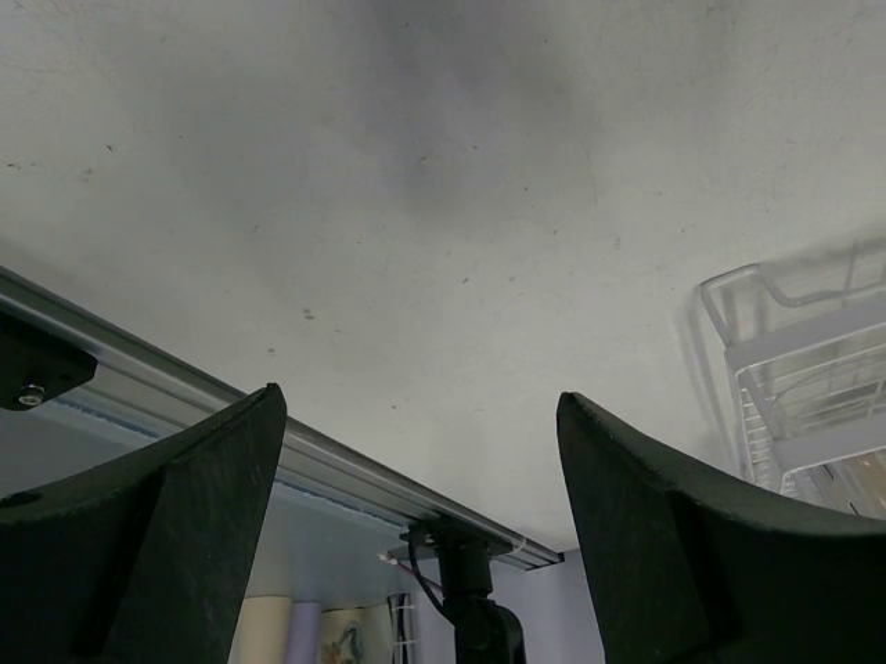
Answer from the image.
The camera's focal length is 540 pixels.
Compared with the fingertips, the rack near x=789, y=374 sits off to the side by 10.6 inches right.
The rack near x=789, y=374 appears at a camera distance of 16.0 inches.
